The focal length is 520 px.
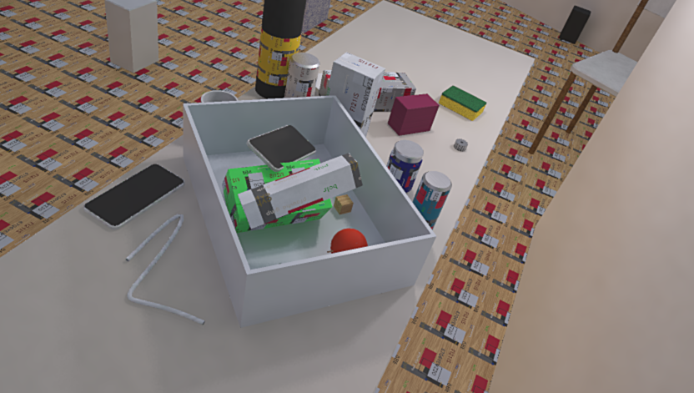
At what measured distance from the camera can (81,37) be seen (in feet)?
8.013

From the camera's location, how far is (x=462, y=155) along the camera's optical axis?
3.978ft

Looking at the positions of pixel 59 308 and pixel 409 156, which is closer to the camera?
pixel 59 308

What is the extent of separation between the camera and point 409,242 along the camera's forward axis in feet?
2.584

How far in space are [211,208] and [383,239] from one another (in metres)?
0.310

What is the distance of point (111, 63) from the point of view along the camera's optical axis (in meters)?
2.333

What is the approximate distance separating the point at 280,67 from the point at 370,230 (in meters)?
0.450

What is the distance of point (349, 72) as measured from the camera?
1023 millimetres

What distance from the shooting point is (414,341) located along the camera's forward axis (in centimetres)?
156.3

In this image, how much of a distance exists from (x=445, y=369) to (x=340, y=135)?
831 mm

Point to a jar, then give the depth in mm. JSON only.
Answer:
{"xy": [405, 163], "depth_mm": 1008}

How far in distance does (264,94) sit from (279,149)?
0.344 meters

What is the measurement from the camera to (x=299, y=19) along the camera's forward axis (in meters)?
1.113

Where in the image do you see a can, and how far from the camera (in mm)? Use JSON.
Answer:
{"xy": [432, 195], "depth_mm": 886}

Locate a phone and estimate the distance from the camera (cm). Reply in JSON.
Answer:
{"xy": [133, 196], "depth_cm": 89.3}

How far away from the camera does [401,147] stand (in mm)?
1016

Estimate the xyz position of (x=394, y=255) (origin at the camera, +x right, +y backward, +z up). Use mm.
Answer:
(72, -796, -90)

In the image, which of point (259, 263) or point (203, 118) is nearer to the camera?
point (259, 263)

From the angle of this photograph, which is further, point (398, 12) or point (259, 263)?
point (398, 12)

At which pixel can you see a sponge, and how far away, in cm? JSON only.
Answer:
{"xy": [462, 103], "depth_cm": 133.3}

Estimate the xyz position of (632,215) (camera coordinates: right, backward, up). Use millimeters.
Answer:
(532, -976, -36)
